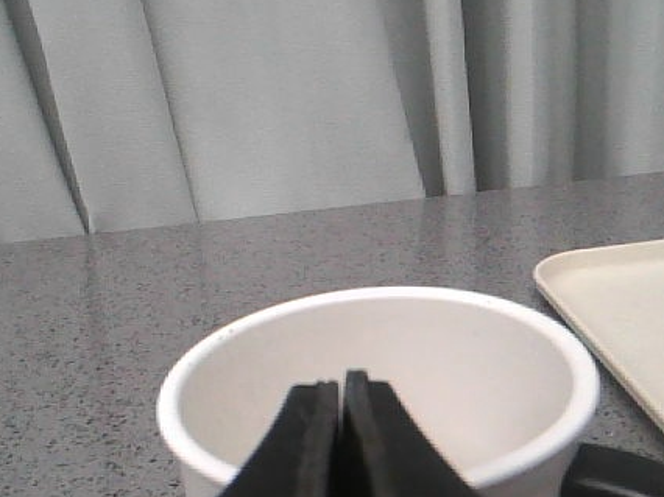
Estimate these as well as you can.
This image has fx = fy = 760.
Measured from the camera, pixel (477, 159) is 65.8 cm away.
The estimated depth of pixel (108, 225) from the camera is 62.4 cm.
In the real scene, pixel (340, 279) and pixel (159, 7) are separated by 27.0 cm, point to point.
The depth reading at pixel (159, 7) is 58.8 cm.
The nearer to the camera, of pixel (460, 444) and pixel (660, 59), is pixel (460, 444).
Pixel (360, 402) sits 11.2 cm from the camera.
